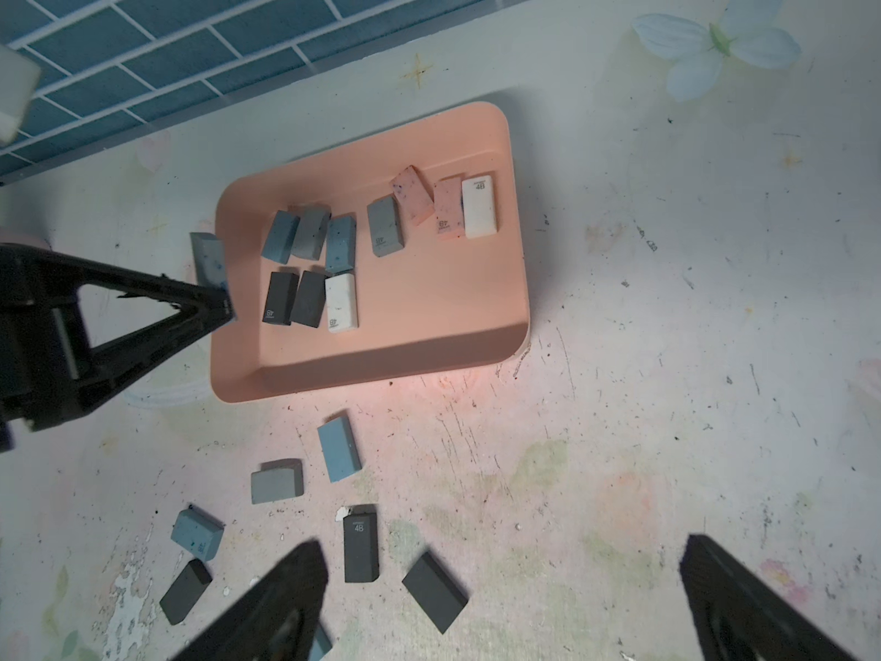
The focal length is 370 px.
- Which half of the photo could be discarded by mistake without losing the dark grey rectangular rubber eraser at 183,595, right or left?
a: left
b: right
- b
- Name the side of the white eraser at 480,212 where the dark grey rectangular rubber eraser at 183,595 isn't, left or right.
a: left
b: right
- b
